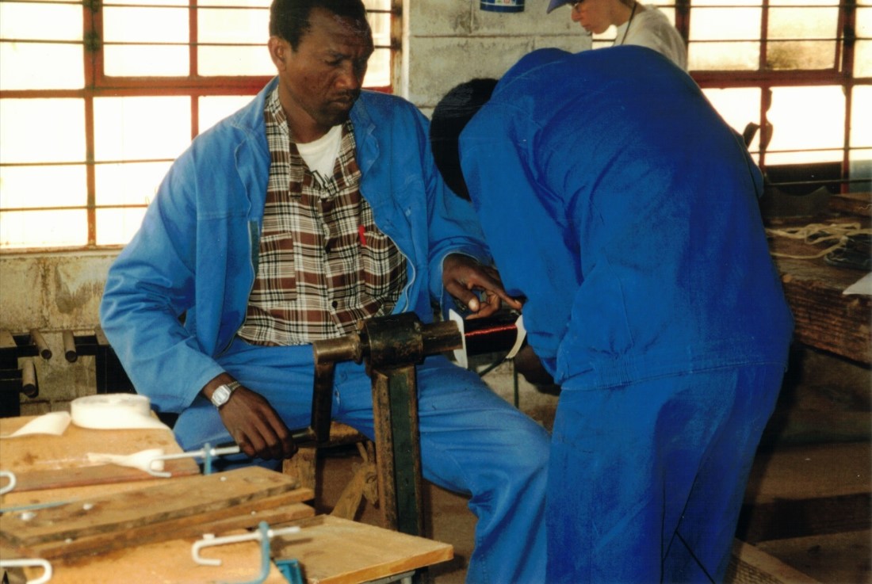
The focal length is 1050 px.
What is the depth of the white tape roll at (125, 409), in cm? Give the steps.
Edge pixels: (70, 403), (168, 427)
Real size ≈ 17.6 cm
Apparent size = √((168 - 70)² + (427 - 403)²) = 101 px
Distance from the camera = focal length · real size / apparent size = 1050 · 17.6 / 101 = 183.0 cm
